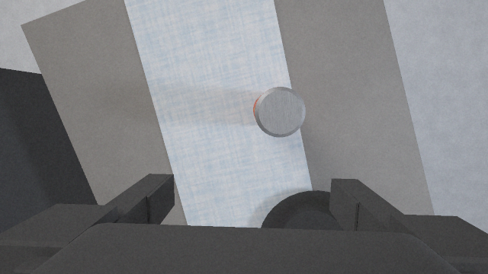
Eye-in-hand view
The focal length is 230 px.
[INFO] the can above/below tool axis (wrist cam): 0.042 m up.
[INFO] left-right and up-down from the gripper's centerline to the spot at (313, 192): 0.098 m to the right, then 0.091 m down.
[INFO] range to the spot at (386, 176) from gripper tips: 0.339 m.
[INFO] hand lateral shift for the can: 0.028 m to the right.
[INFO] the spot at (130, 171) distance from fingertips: 0.324 m.
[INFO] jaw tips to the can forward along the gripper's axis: 0.111 m.
